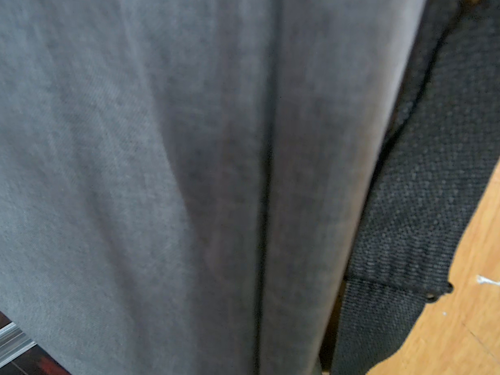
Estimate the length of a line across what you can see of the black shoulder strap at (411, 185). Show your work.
Actual size ≈ 3.0 cm
Edge pixels: (374, 174), (477, 206)
Size in pixels = √((477 − 374)² + (206 − 174)²) = 108 px
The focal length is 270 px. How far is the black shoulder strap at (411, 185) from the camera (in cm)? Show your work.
Distance = focal length × actual size / size in pixels = 270 × 3.0 / 108 = 7.5 cm
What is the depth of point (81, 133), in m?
0.09
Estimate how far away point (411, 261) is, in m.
0.08
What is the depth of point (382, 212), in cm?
7.9
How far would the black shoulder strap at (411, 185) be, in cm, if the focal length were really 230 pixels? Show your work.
Distance = focal length × actual size / size in pixels = 230 × 3.0 / 108 = 6.4 cm
